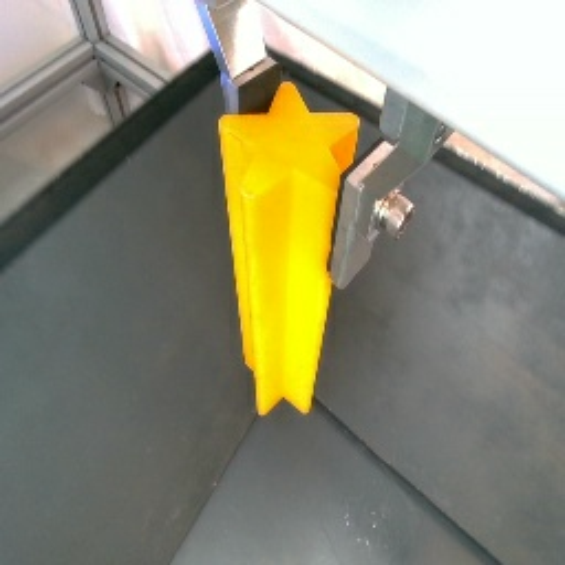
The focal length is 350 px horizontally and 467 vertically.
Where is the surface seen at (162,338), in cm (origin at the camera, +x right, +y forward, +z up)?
(-9.2, 27.9, -3.3)

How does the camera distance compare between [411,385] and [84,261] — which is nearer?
[84,261]

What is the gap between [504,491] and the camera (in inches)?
11.23

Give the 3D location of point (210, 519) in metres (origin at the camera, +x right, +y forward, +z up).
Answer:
(-0.058, 0.307, -0.158)

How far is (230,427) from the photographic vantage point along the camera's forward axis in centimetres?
32.2

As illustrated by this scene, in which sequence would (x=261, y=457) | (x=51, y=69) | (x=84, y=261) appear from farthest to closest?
1. (x=51, y=69)
2. (x=261, y=457)
3. (x=84, y=261)

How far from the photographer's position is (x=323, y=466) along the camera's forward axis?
1.080 feet

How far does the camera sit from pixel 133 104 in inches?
28.01

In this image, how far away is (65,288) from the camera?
0.773 feet

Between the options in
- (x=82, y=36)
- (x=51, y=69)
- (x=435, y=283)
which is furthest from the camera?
(x=82, y=36)

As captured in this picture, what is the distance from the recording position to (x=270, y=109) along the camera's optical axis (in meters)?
0.141

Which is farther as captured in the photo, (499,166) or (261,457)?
(499,166)

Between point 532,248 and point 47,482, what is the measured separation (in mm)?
378

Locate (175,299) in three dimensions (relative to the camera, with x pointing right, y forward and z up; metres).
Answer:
(-0.083, 0.285, -0.009)

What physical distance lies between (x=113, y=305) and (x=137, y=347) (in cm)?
3.1

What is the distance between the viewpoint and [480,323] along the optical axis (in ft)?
0.935

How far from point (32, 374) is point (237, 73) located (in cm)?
20.3

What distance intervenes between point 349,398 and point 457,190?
16.9 centimetres

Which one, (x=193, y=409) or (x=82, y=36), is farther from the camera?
(x=82, y=36)

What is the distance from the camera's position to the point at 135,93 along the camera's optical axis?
0.641 m

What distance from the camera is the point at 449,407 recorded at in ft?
0.977

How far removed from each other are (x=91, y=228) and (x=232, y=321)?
0.131m

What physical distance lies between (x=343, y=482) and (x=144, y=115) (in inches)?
12.46
